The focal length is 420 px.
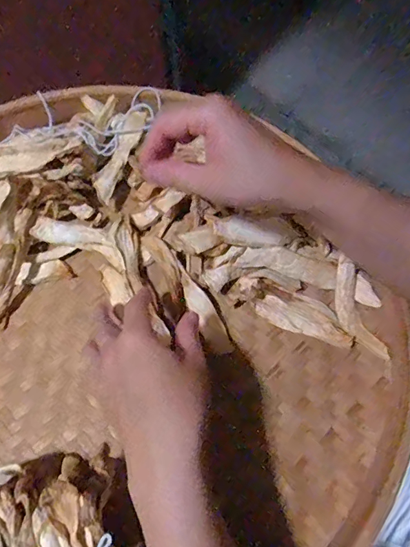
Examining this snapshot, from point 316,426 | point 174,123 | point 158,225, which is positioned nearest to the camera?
point 174,123

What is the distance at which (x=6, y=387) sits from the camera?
398 mm

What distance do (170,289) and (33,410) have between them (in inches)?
6.60

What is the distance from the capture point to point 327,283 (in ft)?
1.38

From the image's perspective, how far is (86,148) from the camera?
1.503 feet

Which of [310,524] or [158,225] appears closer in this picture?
[310,524]

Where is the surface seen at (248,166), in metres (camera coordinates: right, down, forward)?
(0.030, -0.074, 0.293)

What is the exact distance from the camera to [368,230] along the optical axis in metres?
0.36

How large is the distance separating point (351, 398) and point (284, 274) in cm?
13.3

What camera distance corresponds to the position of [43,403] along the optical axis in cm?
39.2

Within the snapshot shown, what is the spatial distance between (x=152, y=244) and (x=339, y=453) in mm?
263

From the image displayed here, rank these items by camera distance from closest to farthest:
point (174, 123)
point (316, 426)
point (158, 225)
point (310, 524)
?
point (174, 123)
point (310, 524)
point (316, 426)
point (158, 225)

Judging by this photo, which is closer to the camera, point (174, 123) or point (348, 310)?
point (174, 123)

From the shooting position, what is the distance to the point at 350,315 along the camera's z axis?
417mm

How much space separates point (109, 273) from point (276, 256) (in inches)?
6.56

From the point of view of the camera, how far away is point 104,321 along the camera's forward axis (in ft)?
1.11

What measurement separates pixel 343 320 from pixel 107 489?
0.26 metres

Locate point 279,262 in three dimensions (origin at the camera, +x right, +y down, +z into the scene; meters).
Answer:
(0.072, -0.011, 0.411)

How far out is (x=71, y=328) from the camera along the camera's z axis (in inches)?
16.34

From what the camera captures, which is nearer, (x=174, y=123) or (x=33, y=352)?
(x=174, y=123)

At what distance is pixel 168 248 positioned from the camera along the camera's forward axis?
1.396 ft

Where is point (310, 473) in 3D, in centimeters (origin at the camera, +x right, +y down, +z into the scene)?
(9.3, 17.6, 37.8)

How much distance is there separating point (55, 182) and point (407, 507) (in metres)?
0.47
